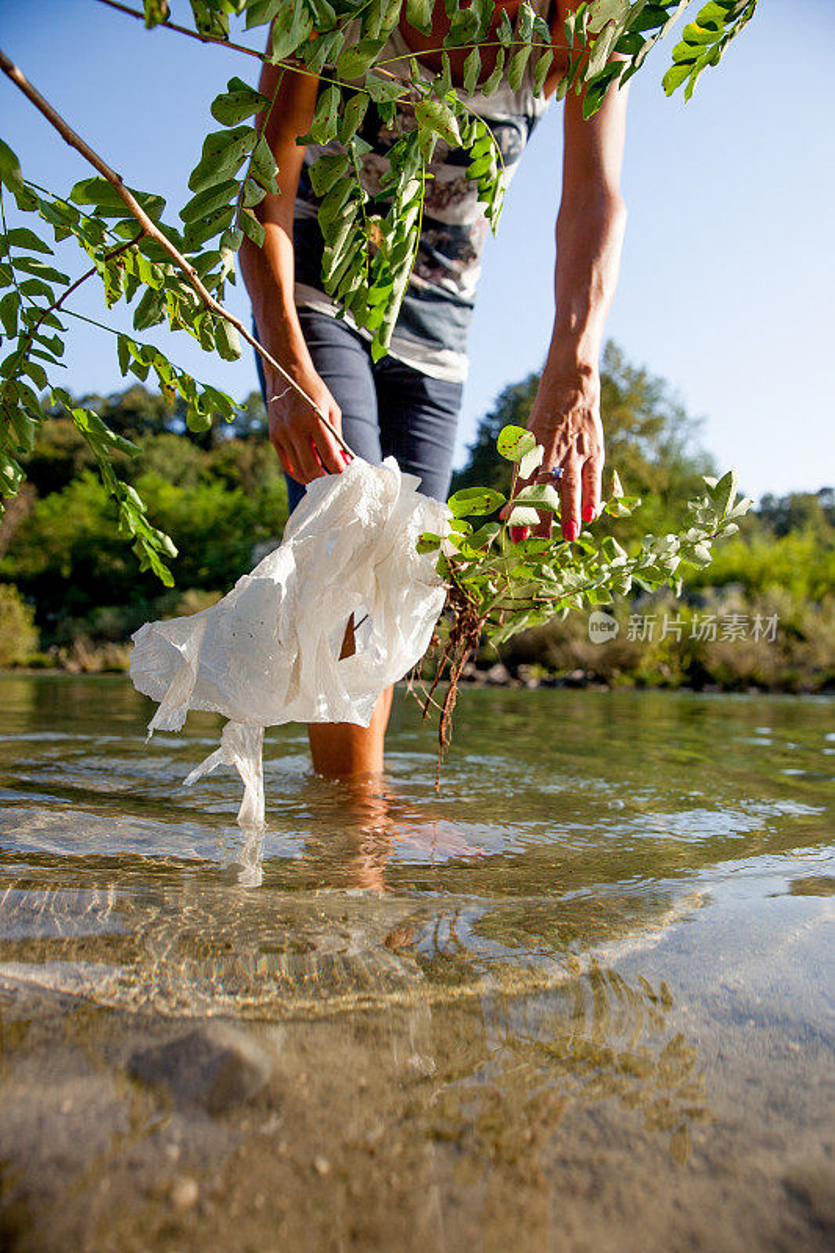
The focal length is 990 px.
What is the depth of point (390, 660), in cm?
118.5
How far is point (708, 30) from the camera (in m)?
0.82
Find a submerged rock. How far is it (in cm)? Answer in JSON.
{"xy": [206, 1067], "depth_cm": 64.1}
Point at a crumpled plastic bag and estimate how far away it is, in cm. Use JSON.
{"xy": [303, 624], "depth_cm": 111.1}
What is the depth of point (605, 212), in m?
1.39
